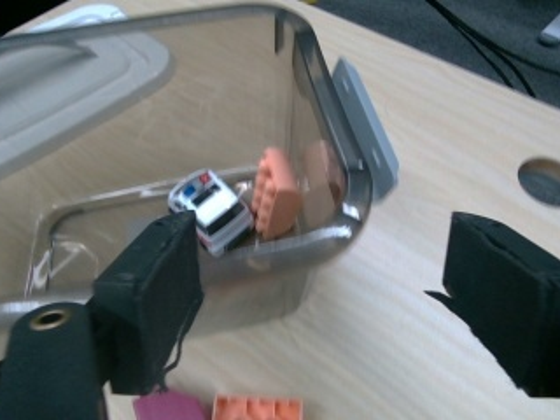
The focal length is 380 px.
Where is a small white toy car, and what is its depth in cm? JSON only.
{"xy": [202, 195], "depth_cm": 25.1}
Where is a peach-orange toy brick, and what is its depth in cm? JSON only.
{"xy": [277, 196], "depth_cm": 23.9}
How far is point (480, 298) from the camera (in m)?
0.08
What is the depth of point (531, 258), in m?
0.07
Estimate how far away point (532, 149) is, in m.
0.32
